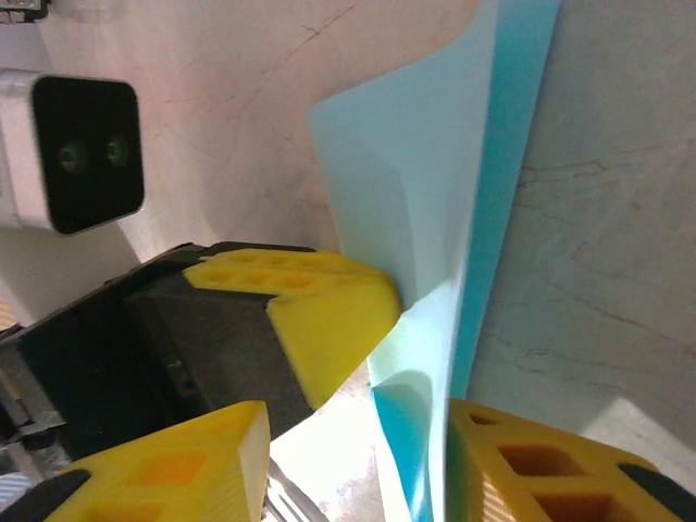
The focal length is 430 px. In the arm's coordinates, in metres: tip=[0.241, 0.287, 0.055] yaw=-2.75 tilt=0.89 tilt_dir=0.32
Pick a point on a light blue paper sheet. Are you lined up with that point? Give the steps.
Light blue paper sheet: pixel (407, 144)
Where the gripper would land if lowered vertically: (469, 350)
Offset right in the image ~ -0.024 m
Offset up in the image ~ 0.053 m
Image right, in the arm's axes = (cos(yaw), sin(yaw)) = (cos(-2.75), sin(-2.75)) = (-0.924, -0.382)
Image up, in the arm's axes = (-sin(yaw), cos(yaw)) = (0.382, -0.924)
Move = offset right * image right + offset up * image up = -0.024 * (-0.924, -0.382) + 0.053 * (0.382, -0.924) = (0.042, -0.040) m
Target = tip + move = (0.241, 0.287) + (0.042, -0.040) = (0.283, 0.247) m
Distance to move = sqrt(0.042**2 + (-0.040)**2) = 0.058 m
Lined up (within 0.02 m)? 0.058 >= 0.02, so no
